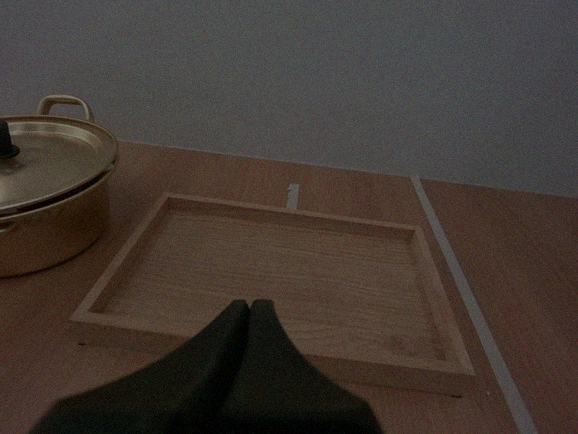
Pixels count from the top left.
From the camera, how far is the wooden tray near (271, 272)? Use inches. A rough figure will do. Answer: 12
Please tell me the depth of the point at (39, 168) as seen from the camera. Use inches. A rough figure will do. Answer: 11
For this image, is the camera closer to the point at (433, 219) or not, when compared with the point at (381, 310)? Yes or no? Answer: no
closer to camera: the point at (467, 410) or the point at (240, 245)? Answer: point at (467, 410)
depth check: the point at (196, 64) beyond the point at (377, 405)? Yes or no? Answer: yes
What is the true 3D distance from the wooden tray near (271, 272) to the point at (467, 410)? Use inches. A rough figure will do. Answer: 7
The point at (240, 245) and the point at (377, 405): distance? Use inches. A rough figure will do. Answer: 7
